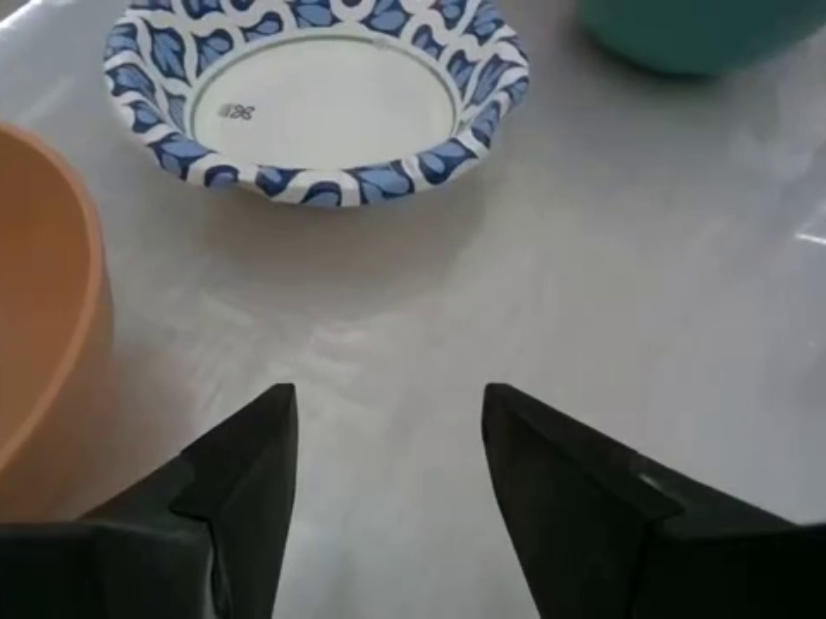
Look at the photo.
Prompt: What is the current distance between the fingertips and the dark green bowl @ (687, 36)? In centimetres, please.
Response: About 27.6 cm.

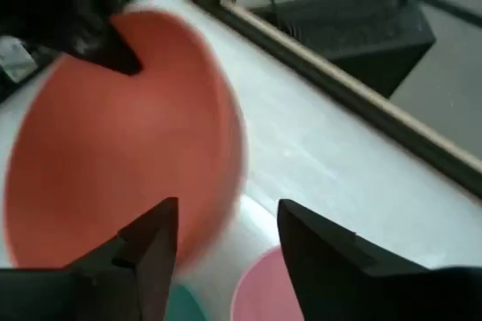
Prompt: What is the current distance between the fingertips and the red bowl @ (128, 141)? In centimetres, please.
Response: About 15.0 cm.

